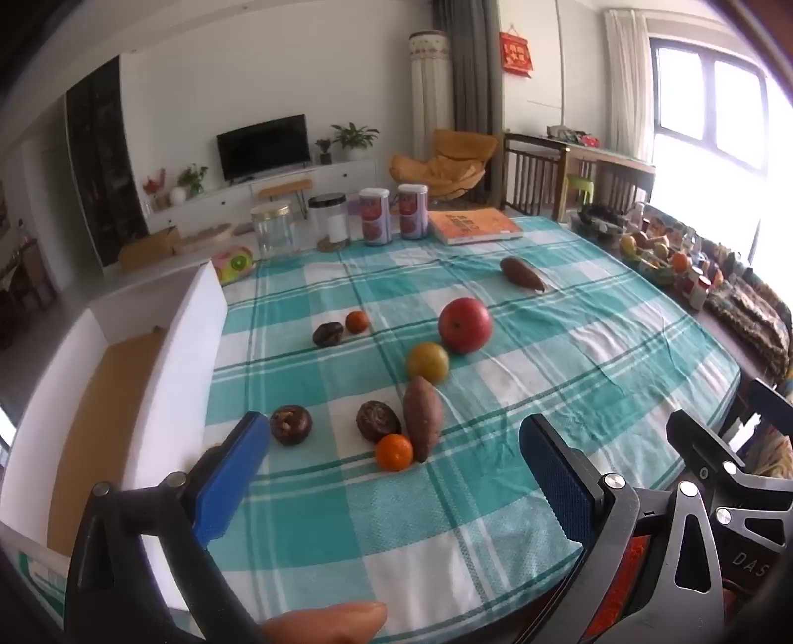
If the yellow fruit located at (427, 358) were spun around to face directly toward the dark chestnut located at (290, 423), which side of the picture would it be facing, right or left?
left
If y coordinates were measured upward from the bottom edge of the photo, which of the dark chestnut or the red apple would have the larger y?
the red apple
Using only one horizontal arrow key, which one, left or right, walks a crosshair from the yellow fruit located at (427, 358) onto the dark chestnut?
left
When a scanner sweeps this picture from top to bottom, does it reach the dark chestnut earlier than the red apple?
no
